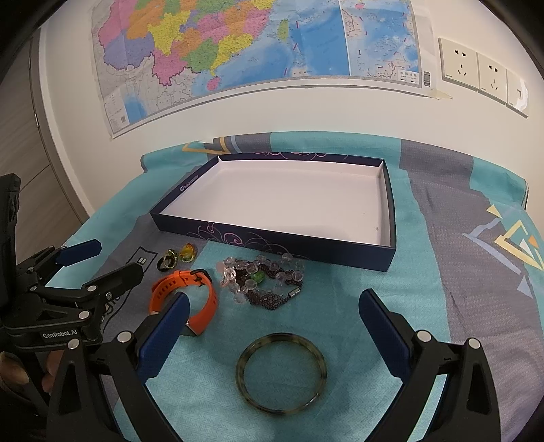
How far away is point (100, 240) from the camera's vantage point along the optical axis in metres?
0.288

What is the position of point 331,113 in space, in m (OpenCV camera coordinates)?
(0.109, -0.227, 0.330)

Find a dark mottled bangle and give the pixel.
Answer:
[281, 372]

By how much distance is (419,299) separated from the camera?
0.461 ft

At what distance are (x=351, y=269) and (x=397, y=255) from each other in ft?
0.175

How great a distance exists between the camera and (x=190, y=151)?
0.465 meters

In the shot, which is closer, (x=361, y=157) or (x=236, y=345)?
(x=236, y=345)

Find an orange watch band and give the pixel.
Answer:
[204, 313]

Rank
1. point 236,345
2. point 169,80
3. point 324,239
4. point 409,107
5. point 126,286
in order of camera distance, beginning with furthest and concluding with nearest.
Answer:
point 169,80, point 409,107, point 324,239, point 236,345, point 126,286

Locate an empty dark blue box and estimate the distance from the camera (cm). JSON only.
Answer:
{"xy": [282, 240], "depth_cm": 19.2}

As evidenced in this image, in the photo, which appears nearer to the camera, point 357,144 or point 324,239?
point 324,239

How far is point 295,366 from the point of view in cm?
12.6

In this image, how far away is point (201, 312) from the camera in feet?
0.490

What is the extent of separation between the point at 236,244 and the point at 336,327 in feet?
0.436

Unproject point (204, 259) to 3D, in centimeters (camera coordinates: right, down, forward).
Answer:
(-7.5, 2.6, 21.9)

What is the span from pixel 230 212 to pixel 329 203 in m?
0.128

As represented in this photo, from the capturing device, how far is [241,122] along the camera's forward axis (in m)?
0.400

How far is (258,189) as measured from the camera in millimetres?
304

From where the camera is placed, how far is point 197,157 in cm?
46.9

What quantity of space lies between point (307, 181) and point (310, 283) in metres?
0.175
